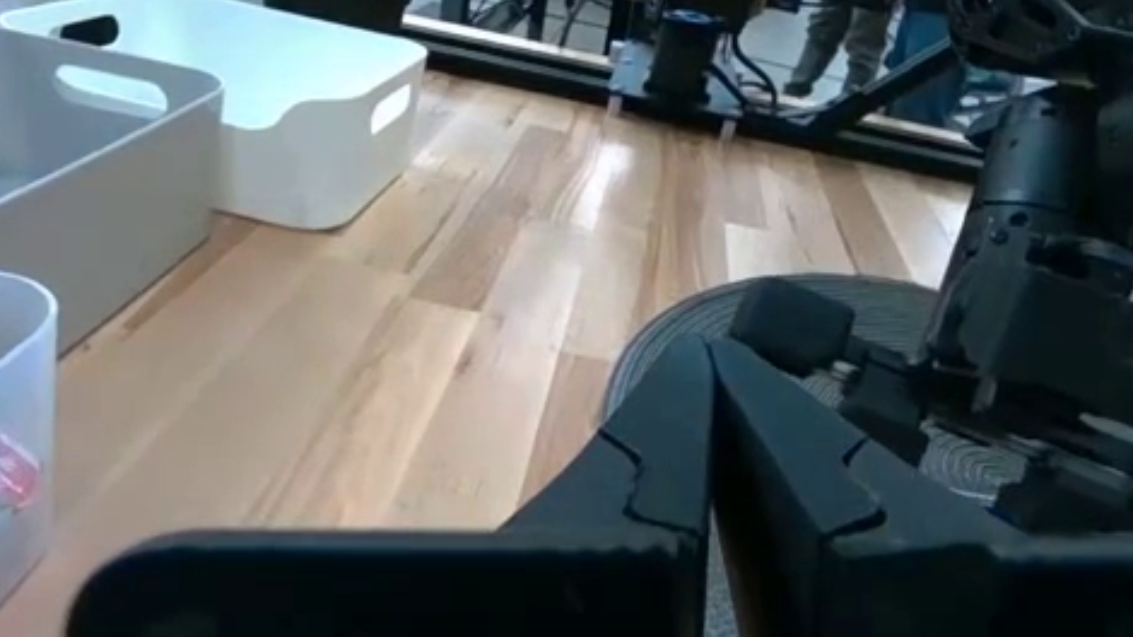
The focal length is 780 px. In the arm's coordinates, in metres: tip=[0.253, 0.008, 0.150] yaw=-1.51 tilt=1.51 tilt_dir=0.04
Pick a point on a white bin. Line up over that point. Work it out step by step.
White bin: at (338, 104)
Going straight down, the gripper lands: below the picture
Error right in the picture ≈ -0.159 m
Error up in the picture ≈ 0.302 m
Picture right, in the arm's axes = (cos(yaw), sin(yaw)) = (cos(-1.51), sin(-1.51)) = (0.061, -0.998)
Picture up, in the arm's axes = (-sin(yaw), cos(yaw)) = (0.998, 0.061)
Move = error right * picture right + error up * picture up = -0.159 * (0.061, -0.998) + 0.302 * (0.998, 0.061) = (0.292, 0.177) m
Target = tip + move = (0.253, 0.008) + (0.292, 0.177) = (0.545, 0.185) m
Distance to move = sqrt(0.292^2 + 0.177^2) = 0.341 m
Already lined up (within 0.02 m)? 0.341 >= 0.02, so no
